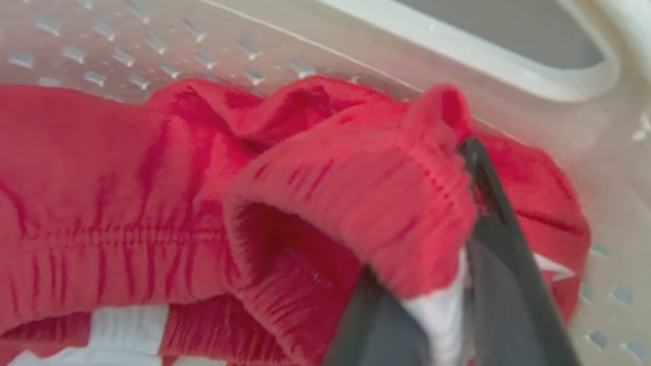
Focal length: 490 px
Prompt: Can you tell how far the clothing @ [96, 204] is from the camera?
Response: Estimated at 130 mm.

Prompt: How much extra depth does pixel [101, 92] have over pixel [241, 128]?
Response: 22 mm behind.

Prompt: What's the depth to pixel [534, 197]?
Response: I'd estimate 105 mm.

